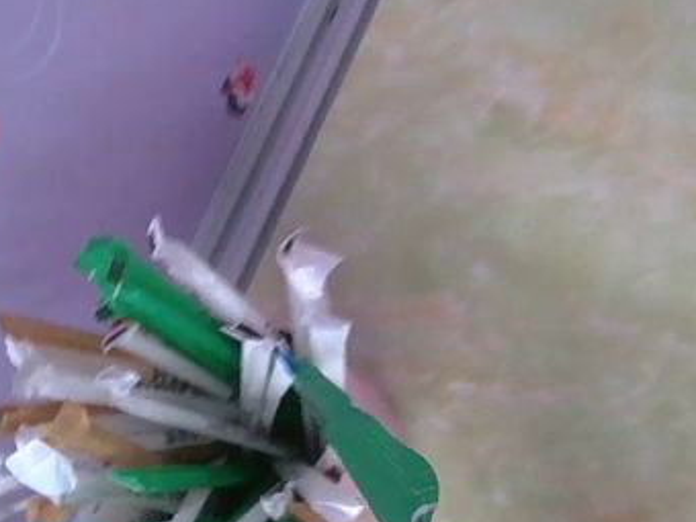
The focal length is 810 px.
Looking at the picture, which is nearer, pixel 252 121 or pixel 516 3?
pixel 516 3

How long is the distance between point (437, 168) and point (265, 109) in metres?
0.144

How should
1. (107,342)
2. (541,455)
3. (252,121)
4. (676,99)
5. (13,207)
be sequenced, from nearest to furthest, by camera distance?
(107,342)
(13,207)
(541,455)
(676,99)
(252,121)

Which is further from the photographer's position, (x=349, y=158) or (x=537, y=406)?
(x=349, y=158)

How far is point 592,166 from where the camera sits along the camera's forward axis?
1.602ft

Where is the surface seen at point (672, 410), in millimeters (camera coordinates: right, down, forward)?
(183, 84, 438)

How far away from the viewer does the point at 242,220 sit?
1.776 ft

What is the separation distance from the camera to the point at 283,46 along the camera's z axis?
59.9cm

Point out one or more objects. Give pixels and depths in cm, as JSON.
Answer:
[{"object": "green packet", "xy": [369, 453], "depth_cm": 12.5}]

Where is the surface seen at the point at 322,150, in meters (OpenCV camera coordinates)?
(-0.016, -0.071, 0.527)

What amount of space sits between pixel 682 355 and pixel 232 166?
0.324 meters

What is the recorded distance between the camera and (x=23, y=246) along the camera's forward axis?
0.418 meters

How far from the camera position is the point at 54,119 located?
40.9 cm

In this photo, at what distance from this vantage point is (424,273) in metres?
0.490

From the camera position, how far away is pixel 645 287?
46.1 centimetres

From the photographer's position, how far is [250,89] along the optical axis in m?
0.581

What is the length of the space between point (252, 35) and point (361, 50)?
7.6 cm

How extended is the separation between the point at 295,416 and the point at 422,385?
17.2 centimetres
